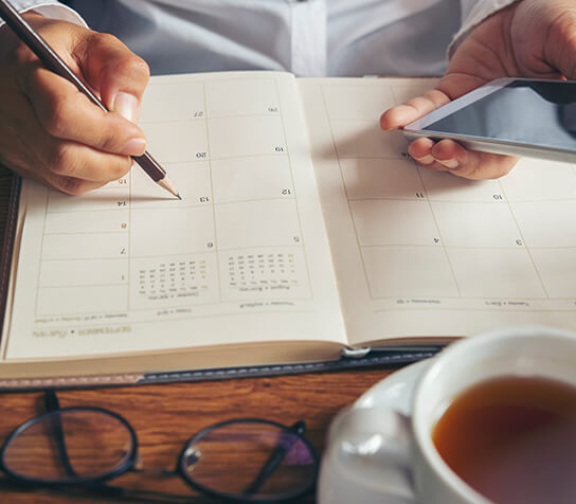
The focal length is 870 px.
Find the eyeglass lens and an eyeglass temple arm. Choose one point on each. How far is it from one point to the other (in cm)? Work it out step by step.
Eyeglass lens: at (250, 461), depth ≈ 31.5 cm
Eyeglass temple arm: at (58, 431), depth ≈ 32.2 cm
Gap across the image ≈ 7.2 cm
Depth gap = 32.2 − 31.5 = 0.7 cm
Straight-line distance = √(gap across the image² + depth gap²) = √(7.2² + 0.7²) = 7.2 cm
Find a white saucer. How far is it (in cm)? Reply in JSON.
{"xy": [395, 389], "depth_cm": 30.2}
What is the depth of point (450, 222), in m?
0.389
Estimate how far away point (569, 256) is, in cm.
37.9
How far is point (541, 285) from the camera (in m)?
0.366
